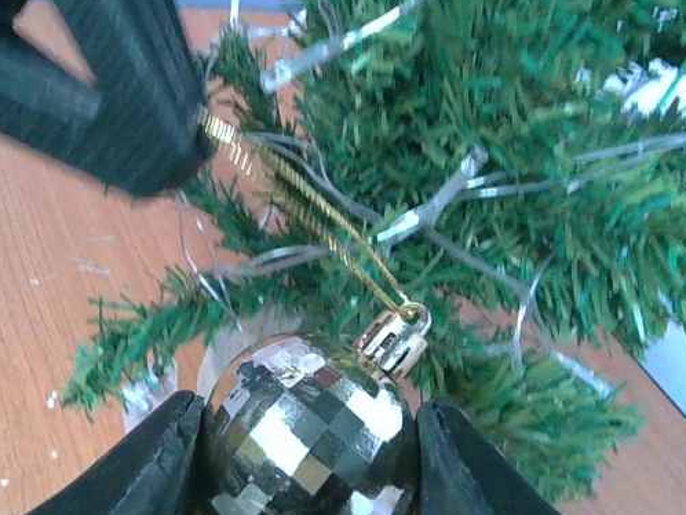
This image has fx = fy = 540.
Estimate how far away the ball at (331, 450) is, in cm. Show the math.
True size ≈ 3.4 cm
Edges: (201, 450), (418, 450)
Apparent size = 418 − 201 = 217 px
Depth = focal length × true size ÷ apparent size = 540 × 3.4 ÷ 217 = 8.5 cm
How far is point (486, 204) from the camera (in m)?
0.185
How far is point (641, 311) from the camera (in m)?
0.180
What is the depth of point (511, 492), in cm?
6.2
